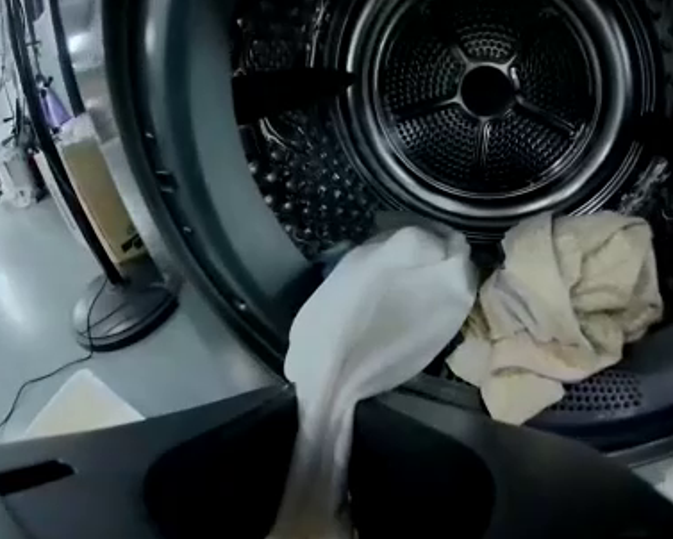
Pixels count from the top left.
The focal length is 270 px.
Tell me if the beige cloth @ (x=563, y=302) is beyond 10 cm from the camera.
Yes
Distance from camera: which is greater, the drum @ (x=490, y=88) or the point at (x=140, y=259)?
point at (x=140, y=259)
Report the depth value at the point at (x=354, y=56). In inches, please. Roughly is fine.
17
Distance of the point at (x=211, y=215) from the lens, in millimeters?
152
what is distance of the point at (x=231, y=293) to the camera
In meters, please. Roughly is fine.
0.20
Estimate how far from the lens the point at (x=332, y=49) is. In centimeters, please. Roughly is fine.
40
